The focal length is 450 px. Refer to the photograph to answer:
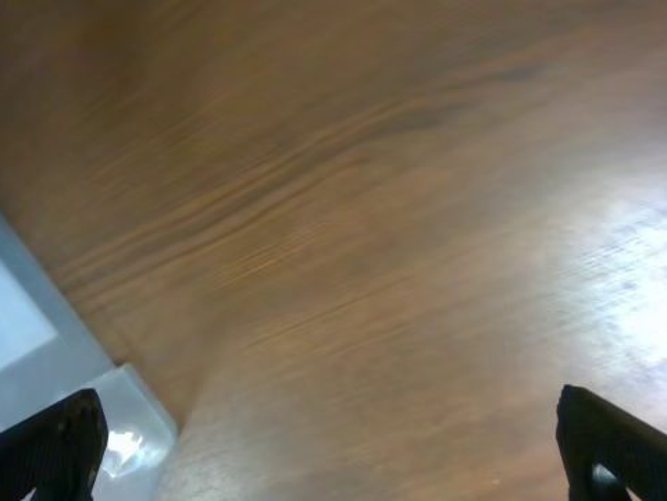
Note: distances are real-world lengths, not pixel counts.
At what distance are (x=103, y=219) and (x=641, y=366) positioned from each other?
1.130ft

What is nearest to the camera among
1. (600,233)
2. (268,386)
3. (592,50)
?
(592,50)

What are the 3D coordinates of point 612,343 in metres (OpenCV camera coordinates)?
(0.169, 0.056, 0.277)

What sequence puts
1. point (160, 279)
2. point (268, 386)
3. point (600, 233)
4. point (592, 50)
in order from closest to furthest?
point (592, 50) → point (600, 233) → point (160, 279) → point (268, 386)

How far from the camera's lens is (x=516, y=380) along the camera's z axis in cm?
29.0

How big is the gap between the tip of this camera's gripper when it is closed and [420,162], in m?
0.184

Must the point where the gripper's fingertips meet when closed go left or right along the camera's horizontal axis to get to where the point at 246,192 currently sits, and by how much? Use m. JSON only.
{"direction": "left", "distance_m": 0.048}

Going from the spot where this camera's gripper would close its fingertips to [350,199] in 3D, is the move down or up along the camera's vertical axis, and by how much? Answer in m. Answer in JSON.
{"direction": "up", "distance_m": 0.064}

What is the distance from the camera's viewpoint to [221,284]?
28.4 centimetres

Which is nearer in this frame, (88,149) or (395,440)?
(88,149)

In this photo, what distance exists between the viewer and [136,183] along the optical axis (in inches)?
10.49

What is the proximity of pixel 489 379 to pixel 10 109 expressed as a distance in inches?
13.22

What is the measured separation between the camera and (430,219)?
10.26 inches

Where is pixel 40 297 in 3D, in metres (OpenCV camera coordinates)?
(-0.194, 0.031, 0.292)

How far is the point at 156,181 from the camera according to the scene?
0.265 meters

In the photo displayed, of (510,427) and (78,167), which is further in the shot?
(510,427)

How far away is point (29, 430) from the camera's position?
0.075 metres

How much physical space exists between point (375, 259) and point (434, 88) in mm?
100

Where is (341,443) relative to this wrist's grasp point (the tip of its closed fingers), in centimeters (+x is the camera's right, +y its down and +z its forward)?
(0.8, 10.0, 22.1)

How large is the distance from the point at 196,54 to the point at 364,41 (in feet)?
0.298

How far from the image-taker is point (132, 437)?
323 millimetres

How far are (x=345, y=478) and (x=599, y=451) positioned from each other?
283 mm

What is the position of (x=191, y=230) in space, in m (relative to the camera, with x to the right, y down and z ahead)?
(-0.087, -0.012, 0.273)

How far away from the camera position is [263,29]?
23.5 centimetres

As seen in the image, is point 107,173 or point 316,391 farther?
point 316,391

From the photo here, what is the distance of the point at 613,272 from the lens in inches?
10.35

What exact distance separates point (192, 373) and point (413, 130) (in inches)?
8.42
